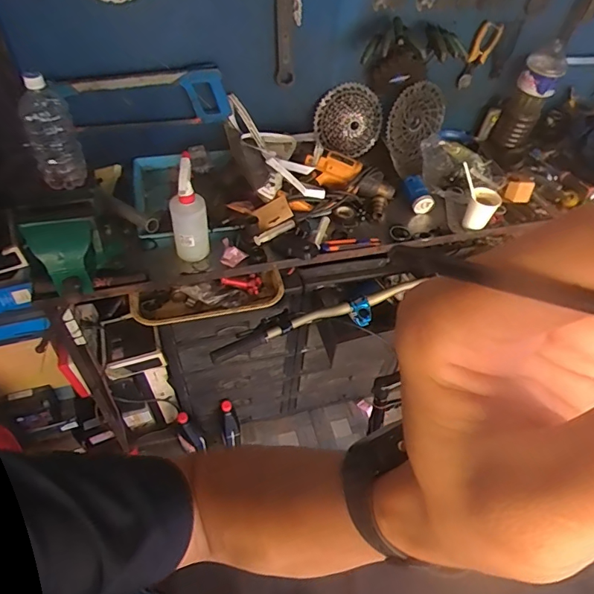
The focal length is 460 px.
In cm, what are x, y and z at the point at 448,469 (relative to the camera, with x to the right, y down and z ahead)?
(4.0, 4.5, 12.0)

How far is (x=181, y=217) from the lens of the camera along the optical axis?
0.911 metres

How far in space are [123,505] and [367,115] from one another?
118.3 cm

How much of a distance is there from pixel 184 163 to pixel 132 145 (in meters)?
0.333

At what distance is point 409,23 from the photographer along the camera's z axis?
106.7cm

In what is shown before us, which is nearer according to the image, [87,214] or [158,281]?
[87,214]

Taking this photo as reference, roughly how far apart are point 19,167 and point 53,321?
0.373 metres

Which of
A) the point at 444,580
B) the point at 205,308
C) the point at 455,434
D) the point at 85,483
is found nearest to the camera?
the point at 455,434

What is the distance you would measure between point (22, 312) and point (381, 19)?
1104mm

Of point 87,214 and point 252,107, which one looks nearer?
point 87,214

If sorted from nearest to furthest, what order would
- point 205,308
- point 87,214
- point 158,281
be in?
point 87,214
point 158,281
point 205,308

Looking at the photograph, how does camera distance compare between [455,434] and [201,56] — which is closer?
[455,434]

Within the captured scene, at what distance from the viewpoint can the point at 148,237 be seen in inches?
39.49

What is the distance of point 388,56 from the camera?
3.592 ft

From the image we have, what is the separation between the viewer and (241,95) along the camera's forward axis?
3.847 feet

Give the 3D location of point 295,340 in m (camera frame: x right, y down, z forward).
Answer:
(-0.006, 0.129, 1.356)

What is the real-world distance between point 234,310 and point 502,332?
972mm

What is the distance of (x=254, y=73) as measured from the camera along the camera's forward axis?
1.138 metres

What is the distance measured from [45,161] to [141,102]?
10.86 inches

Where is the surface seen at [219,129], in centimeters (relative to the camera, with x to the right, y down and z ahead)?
(-19.6, -42.3, 114.9)

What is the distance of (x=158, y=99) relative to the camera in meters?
1.020

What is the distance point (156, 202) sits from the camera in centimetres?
108.9

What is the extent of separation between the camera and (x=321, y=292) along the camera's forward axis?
1249mm
